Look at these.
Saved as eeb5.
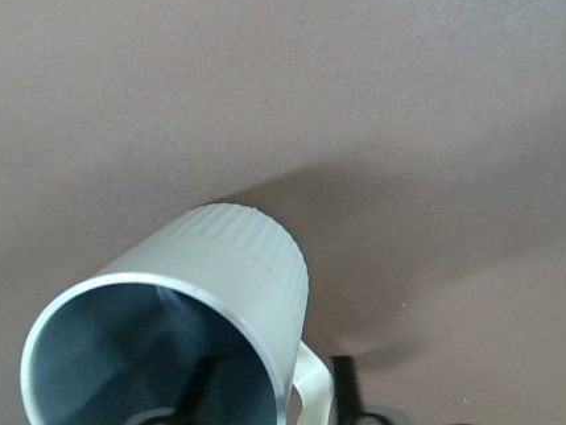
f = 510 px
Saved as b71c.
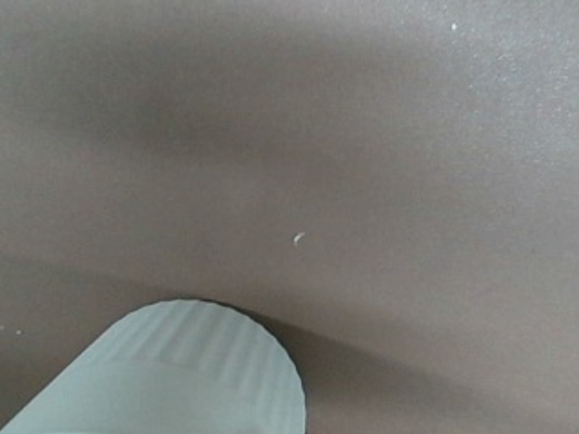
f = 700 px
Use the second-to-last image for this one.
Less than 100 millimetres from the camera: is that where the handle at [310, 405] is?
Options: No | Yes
No
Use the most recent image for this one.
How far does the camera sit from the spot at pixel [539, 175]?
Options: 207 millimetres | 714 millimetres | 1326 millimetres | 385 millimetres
207 millimetres
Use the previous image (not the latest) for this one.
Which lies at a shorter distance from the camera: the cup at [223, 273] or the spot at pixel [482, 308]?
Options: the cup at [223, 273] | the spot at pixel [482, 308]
the cup at [223, 273]
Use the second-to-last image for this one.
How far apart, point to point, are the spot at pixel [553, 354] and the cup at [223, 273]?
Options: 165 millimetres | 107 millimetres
165 millimetres
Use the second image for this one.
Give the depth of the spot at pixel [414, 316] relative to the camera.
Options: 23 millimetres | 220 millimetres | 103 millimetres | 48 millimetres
220 millimetres
